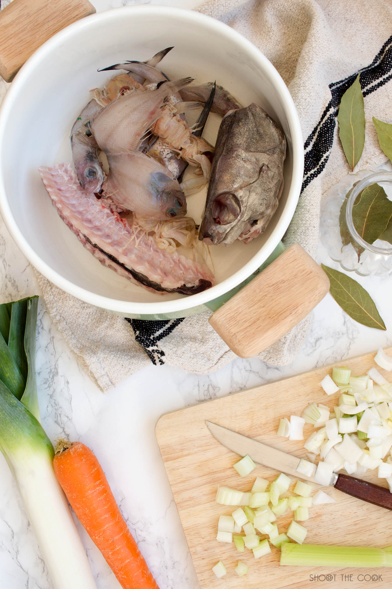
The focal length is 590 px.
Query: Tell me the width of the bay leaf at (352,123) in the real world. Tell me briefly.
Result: Roughly 2.4 cm.
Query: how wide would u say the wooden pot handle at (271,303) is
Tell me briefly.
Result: About 4.3 cm.
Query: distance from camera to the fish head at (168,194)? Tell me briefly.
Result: Roughly 47.7 cm from the viewpoint.
